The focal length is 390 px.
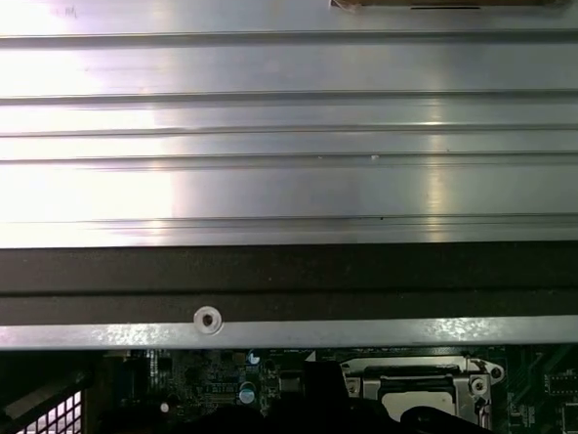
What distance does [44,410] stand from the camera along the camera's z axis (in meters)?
0.150

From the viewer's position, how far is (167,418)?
0.692ft

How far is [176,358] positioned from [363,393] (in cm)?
10.5

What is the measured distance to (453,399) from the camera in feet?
0.671

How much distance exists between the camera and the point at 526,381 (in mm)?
212

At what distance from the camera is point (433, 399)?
20.4 centimetres

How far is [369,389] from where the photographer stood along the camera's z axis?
0.672ft

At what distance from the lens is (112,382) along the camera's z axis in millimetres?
202

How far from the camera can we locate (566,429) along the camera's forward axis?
0.687 feet

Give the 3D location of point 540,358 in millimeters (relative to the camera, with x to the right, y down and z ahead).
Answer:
(142, 80, 212)

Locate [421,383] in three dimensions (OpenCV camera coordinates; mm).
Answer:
(72, 90, 206)

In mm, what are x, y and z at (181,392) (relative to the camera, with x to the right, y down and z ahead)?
(-60, 98, 213)

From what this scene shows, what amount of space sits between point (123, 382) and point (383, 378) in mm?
141

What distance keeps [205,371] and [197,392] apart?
12mm

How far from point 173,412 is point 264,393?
52mm

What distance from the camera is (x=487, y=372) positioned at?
0.684 feet
